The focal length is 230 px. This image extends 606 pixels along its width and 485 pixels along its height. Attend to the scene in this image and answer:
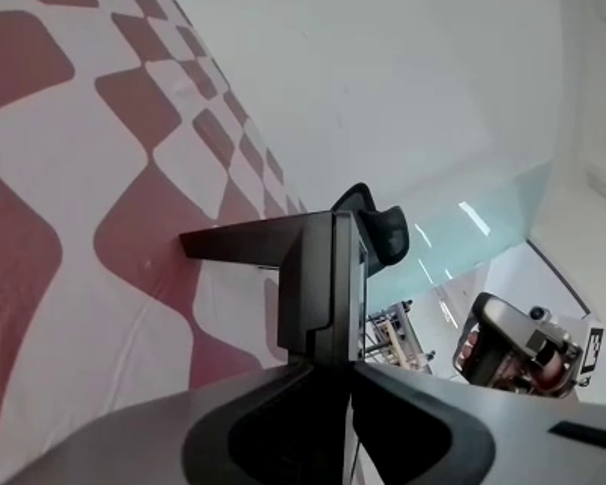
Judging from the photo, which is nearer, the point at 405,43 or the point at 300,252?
the point at 300,252

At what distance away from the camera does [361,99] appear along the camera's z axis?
92.0 centimetres

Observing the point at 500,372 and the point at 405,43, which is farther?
the point at 405,43

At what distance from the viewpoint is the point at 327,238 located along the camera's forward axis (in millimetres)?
108

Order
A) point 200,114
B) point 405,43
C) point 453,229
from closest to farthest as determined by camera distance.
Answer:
point 200,114
point 405,43
point 453,229

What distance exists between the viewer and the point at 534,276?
1548 mm

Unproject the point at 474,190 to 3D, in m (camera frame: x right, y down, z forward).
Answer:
(1.095, -0.350, 1.230)

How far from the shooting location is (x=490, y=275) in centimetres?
225.3

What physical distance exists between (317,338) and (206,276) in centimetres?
8.9

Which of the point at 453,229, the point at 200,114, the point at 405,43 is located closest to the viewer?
the point at 200,114

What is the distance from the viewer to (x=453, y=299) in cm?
323.2

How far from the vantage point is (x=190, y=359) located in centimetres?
10.7

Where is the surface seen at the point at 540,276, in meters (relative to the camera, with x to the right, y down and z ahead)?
(2.156, 0.301, 1.467)

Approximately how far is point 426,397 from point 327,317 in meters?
0.05

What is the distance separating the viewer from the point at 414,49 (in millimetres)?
767

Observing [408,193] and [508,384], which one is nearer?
[508,384]

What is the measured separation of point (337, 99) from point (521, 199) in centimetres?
155.3

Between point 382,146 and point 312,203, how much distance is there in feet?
1.56

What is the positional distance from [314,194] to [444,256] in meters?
1.16

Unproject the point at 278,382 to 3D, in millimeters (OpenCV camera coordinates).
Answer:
(-10, 51, 76)

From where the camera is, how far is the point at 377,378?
7.8 centimetres

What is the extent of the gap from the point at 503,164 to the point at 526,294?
156.4 cm

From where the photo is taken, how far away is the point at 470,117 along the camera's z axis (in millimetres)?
951
